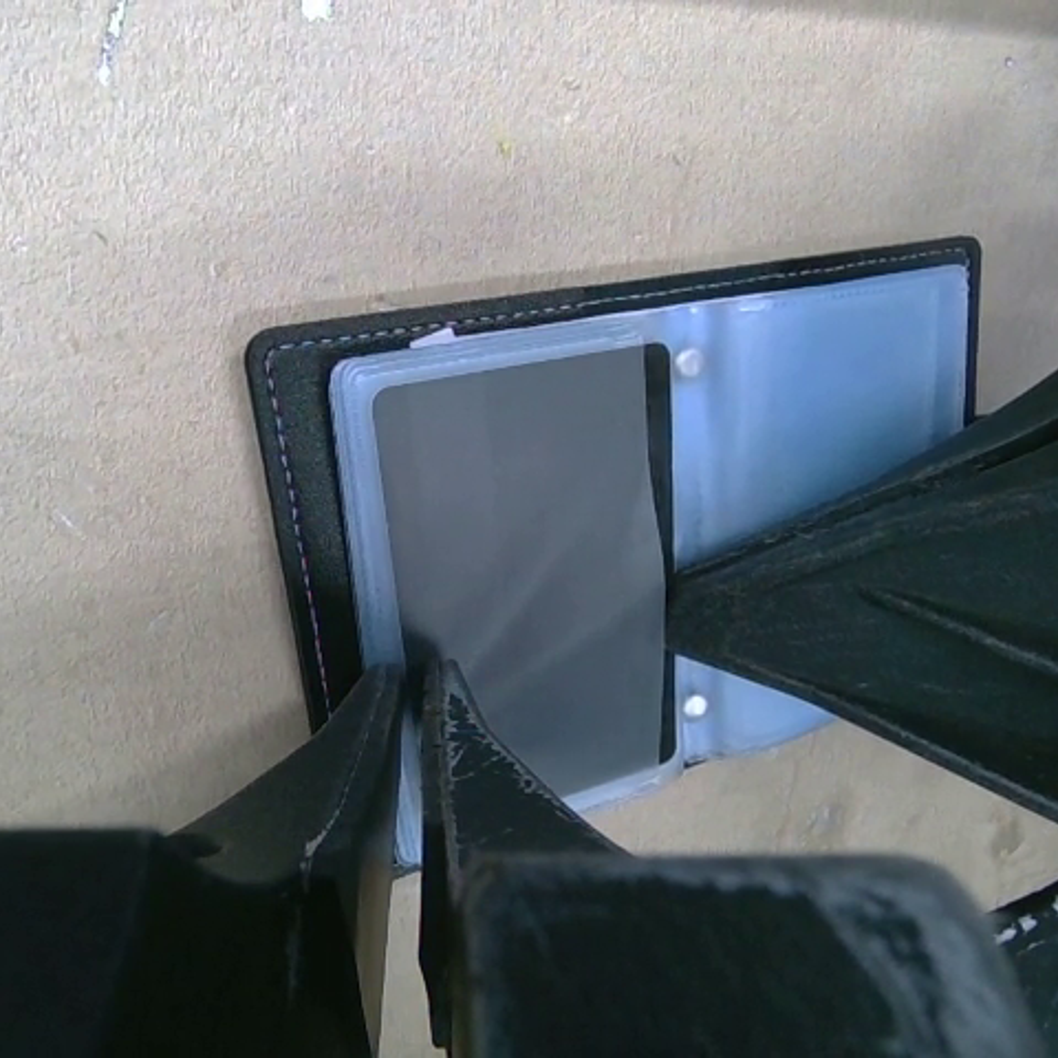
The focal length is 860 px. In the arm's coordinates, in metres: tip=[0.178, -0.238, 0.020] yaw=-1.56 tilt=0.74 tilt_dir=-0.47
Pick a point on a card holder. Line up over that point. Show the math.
Card holder: at (283, 508)
Going straight down, the gripper lands at: (396, 664)
Offset right in the picture ≈ -0.021 m
Offset up in the picture ≈ 0.030 m
Picture right, in the arm's axes = (cos(yaw), sin(yaw)) = (cos(-1.56), sin(-1.56)) = (0.011, -1.000)
Picture up, in the arm's axes = (-sin(yaw), cos(yaw)) = (1.000, 0.011)
Move = offset right × picture right + offset up × picture up = -0.021 × (0.011, -1.000) + 0.030 × (1.000, 0.011) = (0.030, 0.021) m
Goal = tip + move = (0.178, -0.238) + (0.030, 0.021) = (0.208, -0.217) m
Distance to move = √(0.030² + 0.021²) = 0.037 m
Lined up already (within 0.02 m)? 0.037 ≥ 0.02, so no
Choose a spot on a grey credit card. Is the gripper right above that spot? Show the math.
Grey credit card: at (516, 571)
Going straight down, the gripper lands at: (396, 664)
Offset right in the picture ≈ 0.019 m
Offset up in the picture ≈ 0.017 m
Picture right, in the arm's axes = (cos(yaw), sin(yaw)) = (cos(-1.56), sin(-1.56)) = (0.011, -1.000)
Picture up, in the arm's axes = (-sin(yaw), cos(yaw)) = (1.000, 0.011)
Move = offset right × picture right + offset up × picture up = 0.019 × (0.011, -1.000) + 0.017 × (1.000, 0.011) = (0.017, -0.019) m
Goal = tip + move = (0.178, -0.238) + (0.017, -0.019) = (0.195, -0.257) m
Distance to move = √(0.017² + (-0.019)²) = 0.025 m
Lined up (within 0.02 m)? 0.025 ≥ 0.02, so no
